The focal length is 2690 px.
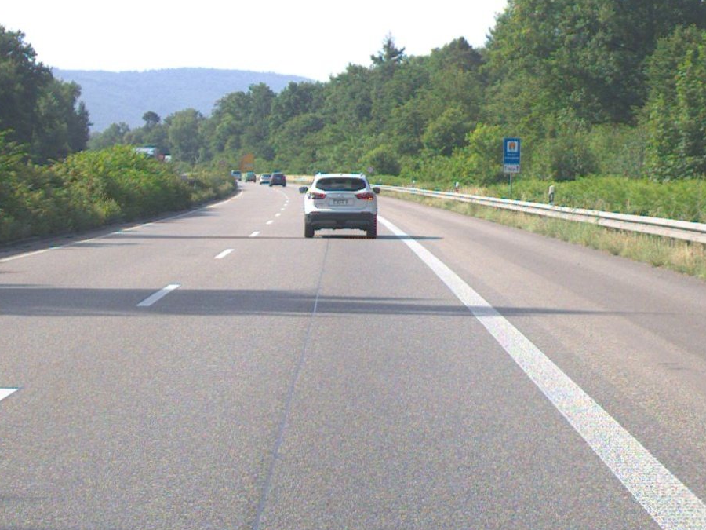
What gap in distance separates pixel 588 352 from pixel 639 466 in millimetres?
8723

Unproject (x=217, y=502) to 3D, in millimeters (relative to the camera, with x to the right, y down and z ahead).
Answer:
(-613, 1067, 12173)

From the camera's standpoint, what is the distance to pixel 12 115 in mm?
59219

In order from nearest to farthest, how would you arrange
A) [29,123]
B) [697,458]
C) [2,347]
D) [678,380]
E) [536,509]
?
[536,509], [697,458], [678,380], [2,347], [29,123]

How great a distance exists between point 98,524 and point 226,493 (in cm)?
134

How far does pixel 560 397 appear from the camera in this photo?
18.1m

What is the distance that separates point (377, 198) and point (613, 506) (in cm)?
5234

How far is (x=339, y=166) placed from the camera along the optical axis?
6442 centimetres

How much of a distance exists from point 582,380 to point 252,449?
5.31 meters

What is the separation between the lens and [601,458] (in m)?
14.3

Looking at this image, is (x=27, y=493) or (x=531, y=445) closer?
(x=27, y=493)

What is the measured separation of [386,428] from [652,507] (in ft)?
12.1

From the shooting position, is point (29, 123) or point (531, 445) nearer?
point (531, 445)

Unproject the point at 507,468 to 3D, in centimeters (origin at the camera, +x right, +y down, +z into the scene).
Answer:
(79, 103, 1377)

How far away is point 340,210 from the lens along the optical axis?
64434 millimetres

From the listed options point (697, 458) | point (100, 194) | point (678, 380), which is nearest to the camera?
point (697, 458)

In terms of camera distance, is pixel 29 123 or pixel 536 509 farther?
pixel 29 123

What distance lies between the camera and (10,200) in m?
54.5

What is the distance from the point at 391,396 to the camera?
18.0 metres

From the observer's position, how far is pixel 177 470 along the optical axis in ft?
44.2

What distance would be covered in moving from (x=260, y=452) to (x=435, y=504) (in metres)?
2.17

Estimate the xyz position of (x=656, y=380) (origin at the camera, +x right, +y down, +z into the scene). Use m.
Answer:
(2.19, 0.83, 19.44)

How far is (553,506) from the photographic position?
40.2 ft
